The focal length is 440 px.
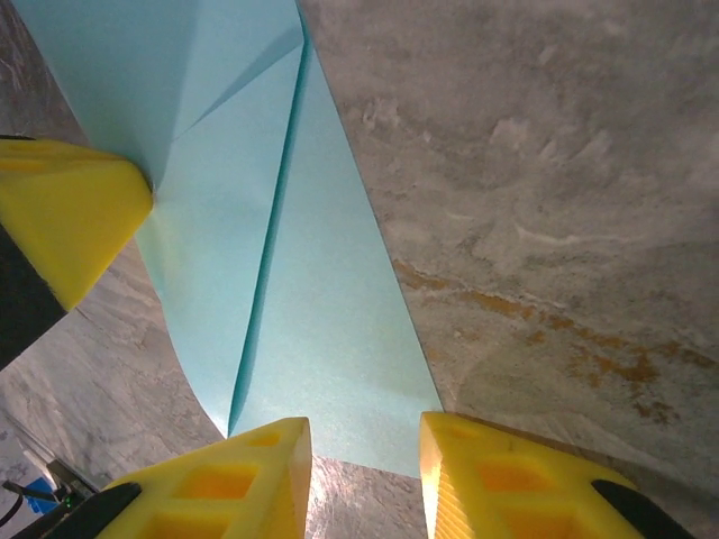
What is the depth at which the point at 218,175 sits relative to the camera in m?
0.109

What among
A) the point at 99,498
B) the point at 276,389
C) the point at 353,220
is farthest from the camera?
the point at 276,389

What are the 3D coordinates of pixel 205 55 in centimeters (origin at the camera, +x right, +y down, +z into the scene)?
(-3.4, -4.7, 9.6)

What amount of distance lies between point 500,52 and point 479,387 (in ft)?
0.191

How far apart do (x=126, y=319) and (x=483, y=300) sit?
0.537ft

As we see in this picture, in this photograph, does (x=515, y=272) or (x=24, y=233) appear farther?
(x=24, y=233)

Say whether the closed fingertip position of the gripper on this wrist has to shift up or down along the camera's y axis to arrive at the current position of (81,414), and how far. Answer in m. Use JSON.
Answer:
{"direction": "down", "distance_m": 0.069}

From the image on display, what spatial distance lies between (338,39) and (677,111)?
52 millimetres

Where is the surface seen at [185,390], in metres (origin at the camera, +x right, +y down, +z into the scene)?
(-0.070, 0.048, 0.174)

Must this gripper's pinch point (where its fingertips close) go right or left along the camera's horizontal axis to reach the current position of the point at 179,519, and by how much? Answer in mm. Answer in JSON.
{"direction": "left", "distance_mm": 25}

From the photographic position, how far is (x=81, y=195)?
0.110 metres

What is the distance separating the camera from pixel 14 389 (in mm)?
467

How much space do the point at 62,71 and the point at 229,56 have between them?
0.276ft

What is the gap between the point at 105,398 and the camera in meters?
0.255

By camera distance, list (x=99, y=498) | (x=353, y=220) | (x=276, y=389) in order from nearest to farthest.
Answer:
(x=99, y=498), (x=353, y=220), (x=276, y=389)

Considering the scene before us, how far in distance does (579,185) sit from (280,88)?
58 millimetres

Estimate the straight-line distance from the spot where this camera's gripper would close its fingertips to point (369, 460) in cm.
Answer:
2.7

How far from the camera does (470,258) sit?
0.246 ft

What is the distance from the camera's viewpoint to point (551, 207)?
0.209 ft

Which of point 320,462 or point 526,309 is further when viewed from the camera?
point 320,462

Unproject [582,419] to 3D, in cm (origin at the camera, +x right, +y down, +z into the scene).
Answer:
(3.7, 2.5, 7.3)

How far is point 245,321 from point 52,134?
0.359 feet

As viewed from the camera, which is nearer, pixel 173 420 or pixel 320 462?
pixel 320 462

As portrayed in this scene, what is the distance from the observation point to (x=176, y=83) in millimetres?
106

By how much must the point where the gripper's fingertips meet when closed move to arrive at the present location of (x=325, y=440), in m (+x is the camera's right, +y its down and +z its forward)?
(-0.011, 0.013, 0.032)

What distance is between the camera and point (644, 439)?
6.8 centimetres

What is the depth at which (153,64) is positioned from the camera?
0.109 m
